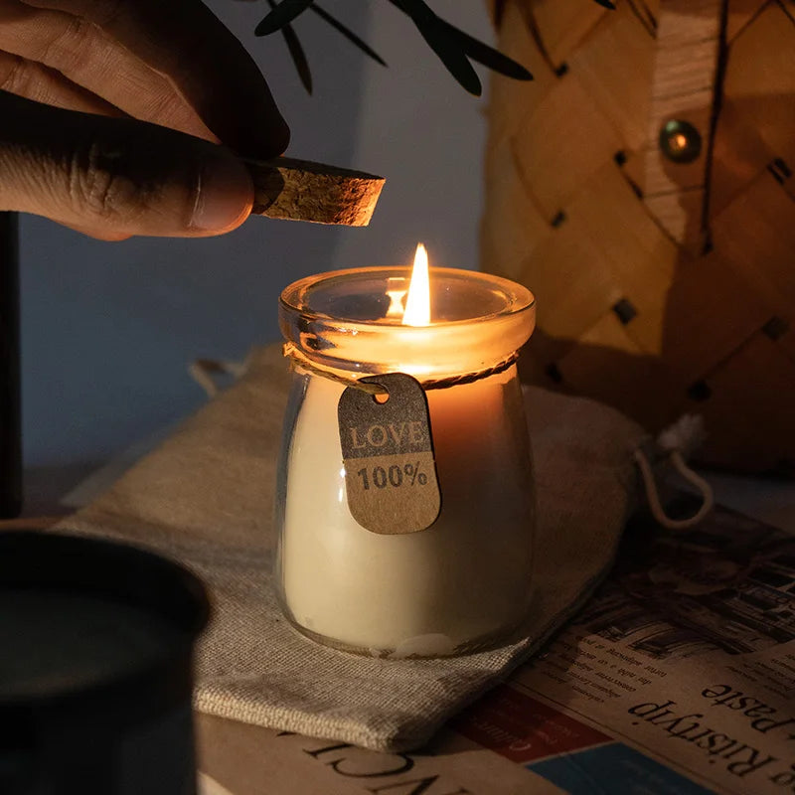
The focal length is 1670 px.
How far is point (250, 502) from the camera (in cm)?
44.7
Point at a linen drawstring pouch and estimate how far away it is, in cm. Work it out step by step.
Pixel: (240, 535)
Edge pixels: (57, 530), (613, 550)
Span in the image = sqrt((613 - 57)**2 + (550 - 530)**2) = 556 px
Actual span ~ 14.2 cm
Depth = focal length * actual span / span in the image = 1670 * 14.2 / 556 = 42.7 cm
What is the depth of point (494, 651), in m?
0.37
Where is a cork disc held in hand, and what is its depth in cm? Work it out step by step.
Pixel: (313, 192)
Edge pixels: (254, 183), (378, 200)
Span in the image = sqrt((378 - 254)**2 + (200 - 183)**2) = 125 px
Actual span ~ 2.6 cm
Depth = focal length * actual span / span in the image = 1670 * 2.6 / 125 = 34.7 cm
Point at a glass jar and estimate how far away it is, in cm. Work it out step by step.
Pixel: (469, 455)
Edge pixels: (406, 655), (409, 270)
Span in the image = sqrt((409 - 406)**2 + (655 - 270)**2) = 385 px
Actual span ~ 8.3 cm
Depth = focal length * actual span / span in the image = 1670 * 8.3 / 385 = 36.0 cm
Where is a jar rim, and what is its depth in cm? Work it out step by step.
Pixel: (395, 344)
Edge pixels: (279, 320), (534, 324)
Span in the image = sqrt((534 - 279)**2 + (324 - 320)**2) = 255 px
Actual span ~ 5.5 cm
Depth = focal length * actual span / span in the image = 1670 * 5.5 / 255 = 36.0 cm
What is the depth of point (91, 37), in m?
0.43
